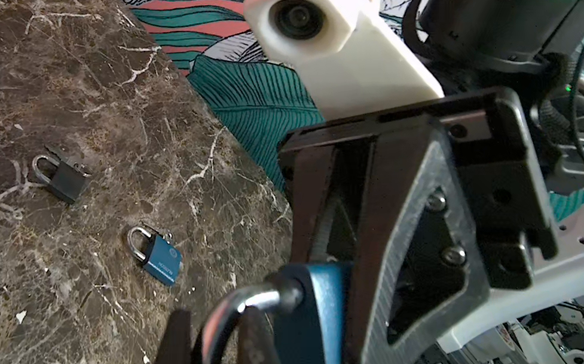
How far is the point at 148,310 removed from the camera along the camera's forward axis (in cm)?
37.5

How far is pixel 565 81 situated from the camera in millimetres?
227

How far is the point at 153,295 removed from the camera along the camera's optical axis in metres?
0.389

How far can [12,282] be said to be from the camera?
0.282 m

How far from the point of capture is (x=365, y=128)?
0.577 ft

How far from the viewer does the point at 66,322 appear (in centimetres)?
30.4

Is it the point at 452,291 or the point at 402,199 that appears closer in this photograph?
the point at 402,199

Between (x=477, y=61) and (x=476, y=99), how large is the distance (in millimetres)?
57

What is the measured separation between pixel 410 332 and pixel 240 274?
1.297 ft

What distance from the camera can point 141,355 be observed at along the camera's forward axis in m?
0.349

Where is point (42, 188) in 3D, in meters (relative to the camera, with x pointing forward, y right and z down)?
(0.335, -0.225, 0.007)

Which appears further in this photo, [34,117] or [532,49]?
[34,117]

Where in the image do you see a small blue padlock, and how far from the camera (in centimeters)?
(158, 262), 39.6 centimeters

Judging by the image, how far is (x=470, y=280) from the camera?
0.553 feet

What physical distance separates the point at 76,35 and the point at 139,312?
347mm

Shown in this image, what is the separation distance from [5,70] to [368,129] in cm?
37.9

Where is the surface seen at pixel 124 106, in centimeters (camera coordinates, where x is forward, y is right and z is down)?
(48.9, -21.9, -9.1)

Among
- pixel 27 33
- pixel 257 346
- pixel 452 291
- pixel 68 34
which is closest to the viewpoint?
pixel 257 346
